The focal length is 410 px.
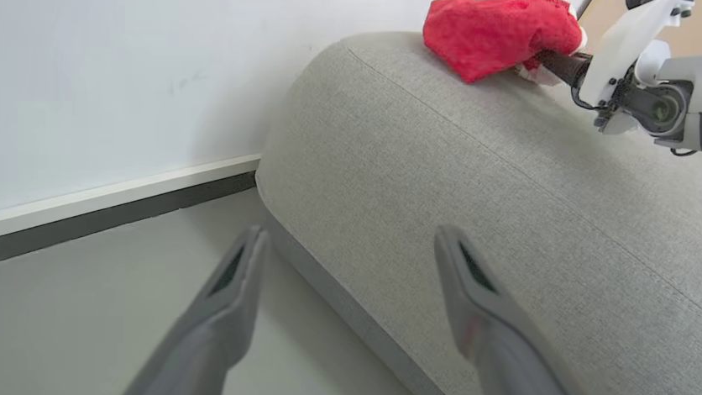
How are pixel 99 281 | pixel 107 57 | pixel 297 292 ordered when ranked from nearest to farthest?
pixel 107 57 < pixel 99 281 < pixel 297 292

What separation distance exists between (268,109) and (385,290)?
1.125ft

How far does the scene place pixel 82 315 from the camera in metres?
0.428

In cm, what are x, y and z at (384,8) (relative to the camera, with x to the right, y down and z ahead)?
(5.4, -30.6, 66.9)

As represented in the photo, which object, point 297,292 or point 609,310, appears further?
point 297,292

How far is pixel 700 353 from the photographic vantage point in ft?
0.957

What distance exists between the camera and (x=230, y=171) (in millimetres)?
632

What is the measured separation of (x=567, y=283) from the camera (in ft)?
1.062

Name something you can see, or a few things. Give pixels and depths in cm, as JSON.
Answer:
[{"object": "large light-grey woven sofa", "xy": [516, 221], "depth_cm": 34.2}]

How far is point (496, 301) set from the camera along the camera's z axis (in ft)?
0.259

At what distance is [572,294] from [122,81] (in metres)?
0.472

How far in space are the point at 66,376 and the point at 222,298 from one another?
418mm

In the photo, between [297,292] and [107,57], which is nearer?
[107,57]

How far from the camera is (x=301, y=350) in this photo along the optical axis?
0.506 m

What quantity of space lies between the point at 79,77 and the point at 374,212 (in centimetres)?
31.7

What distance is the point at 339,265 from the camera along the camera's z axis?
460mm

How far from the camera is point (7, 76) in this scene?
0.341 meters

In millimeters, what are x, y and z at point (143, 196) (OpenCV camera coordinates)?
(-272, -2, 526)
